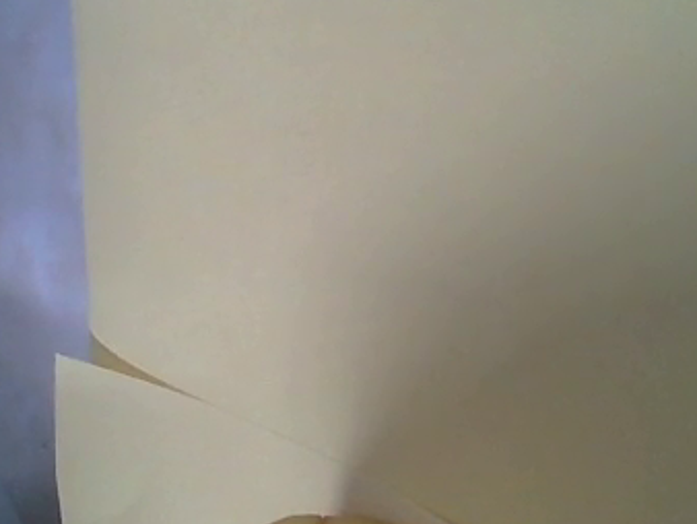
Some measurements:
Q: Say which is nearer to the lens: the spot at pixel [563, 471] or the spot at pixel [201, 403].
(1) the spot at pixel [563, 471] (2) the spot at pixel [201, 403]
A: 1
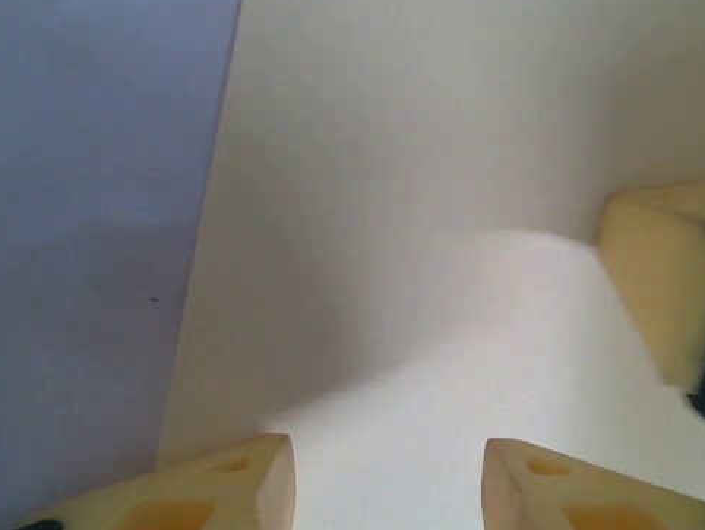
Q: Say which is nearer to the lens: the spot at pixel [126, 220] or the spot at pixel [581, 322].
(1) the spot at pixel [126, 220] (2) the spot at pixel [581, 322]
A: 1
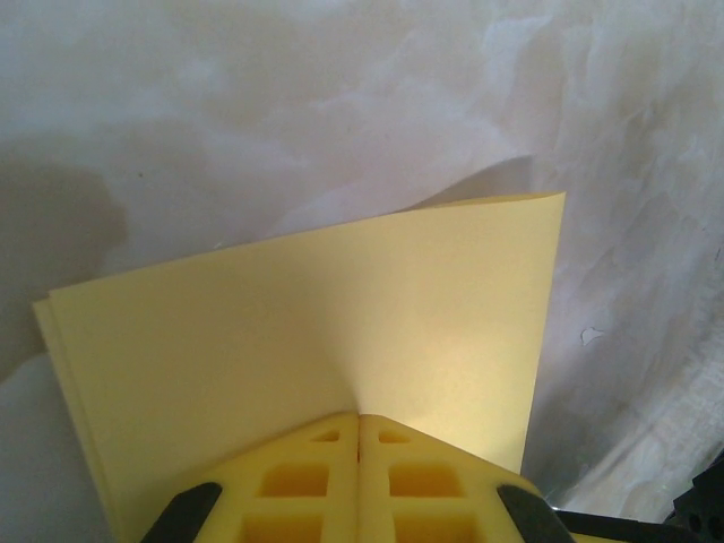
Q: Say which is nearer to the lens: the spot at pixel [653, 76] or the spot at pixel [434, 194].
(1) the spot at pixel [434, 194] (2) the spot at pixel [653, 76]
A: 1
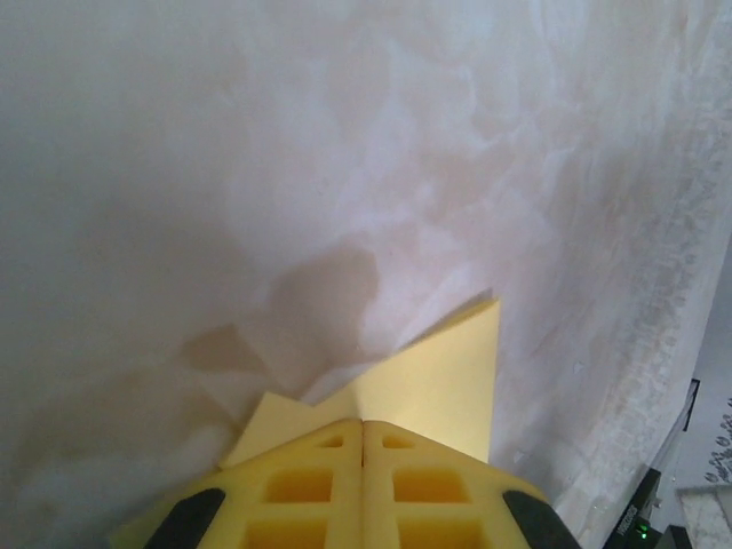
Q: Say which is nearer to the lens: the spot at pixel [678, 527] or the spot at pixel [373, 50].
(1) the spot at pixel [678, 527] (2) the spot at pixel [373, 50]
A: 2
